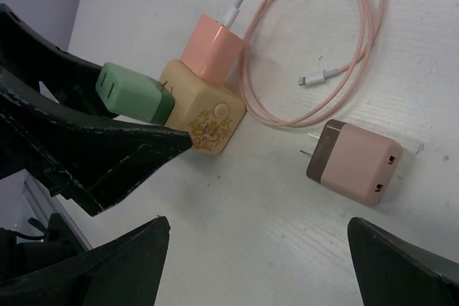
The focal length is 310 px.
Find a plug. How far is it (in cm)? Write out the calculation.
Position in the image: (354, 159)
Endpoints: (317, 145), (391, 177)
Apparent size = sqrt((391 - 317)**2 + (177 - 145)**2) = 81 px
True size ~ 4.8 cm
Distance from the camera = focal length * true size / apparent size = 310 * 4.8 / 81 = 18.4 cm
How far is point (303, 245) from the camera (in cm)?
22.8
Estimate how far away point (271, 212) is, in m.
0.249
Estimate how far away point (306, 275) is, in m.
0.225
